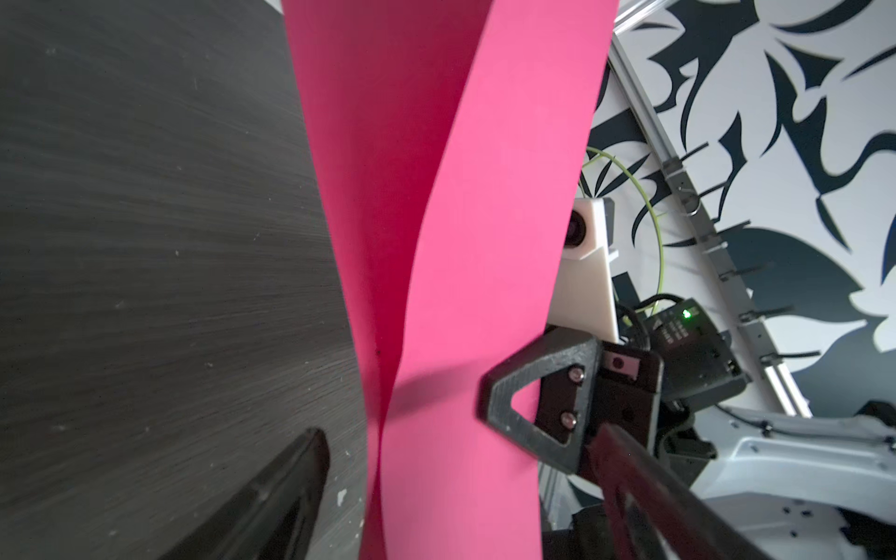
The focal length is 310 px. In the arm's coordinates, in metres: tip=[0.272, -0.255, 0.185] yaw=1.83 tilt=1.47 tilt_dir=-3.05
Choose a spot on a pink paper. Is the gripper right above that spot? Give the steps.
Pink paper: at (524, 127)
Going straight down, the gripper lands at: (160, 538)
Error right in the picture: about -0.056 m (as if seen from straight overhead; perspective puts the point's pixel right of the landing spot)
Error up in the picture: about 0.040 m
Picture right, in the arm's axes = (cos(yaw), sin(yaw)) = (cos(1.83), sin(1.83)) = (-0.256, 0.967)
Picture up, in the arm's axes = (-sin(yaw), cos(yaw)) = (-0.967, -0.256)
Move = error right * picture right + error up * picture up = -0.056 * (-0.256, 0.967) + 0.040 * (-0.967, -0.256) = (-0.024, -0.064) m
Target = tip + move = (0.272, -0.255) + (-0.024, -0.064) = (0.248, -0.319) m
Distance to move = sqrt((-0.024)^2 + (-0.064)^2) = 0.068 m
Lined up (within 0.02 m)? 0.068 >= 0.02, so no
